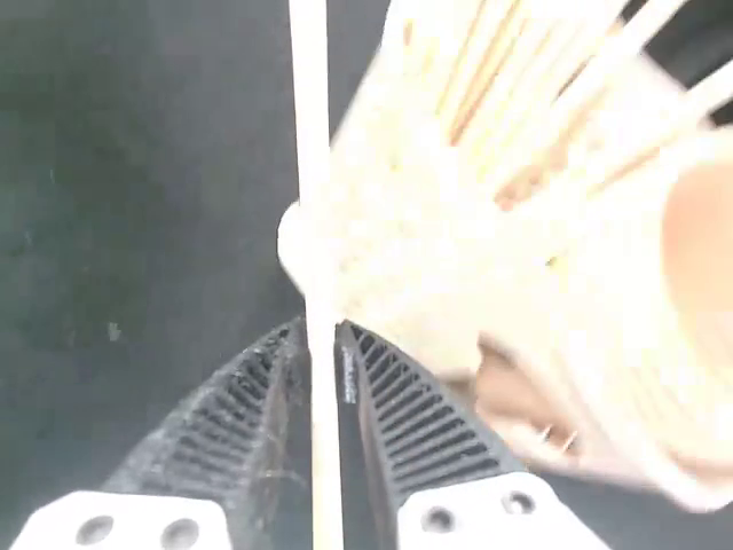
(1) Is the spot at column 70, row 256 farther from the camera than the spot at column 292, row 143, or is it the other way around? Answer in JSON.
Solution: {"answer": "spot at column 292, row 143"}
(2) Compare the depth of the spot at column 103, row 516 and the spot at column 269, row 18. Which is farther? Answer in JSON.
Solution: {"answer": "spot at column 269, row 18"}
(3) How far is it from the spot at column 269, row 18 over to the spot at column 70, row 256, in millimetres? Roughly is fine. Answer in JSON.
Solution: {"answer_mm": 169}
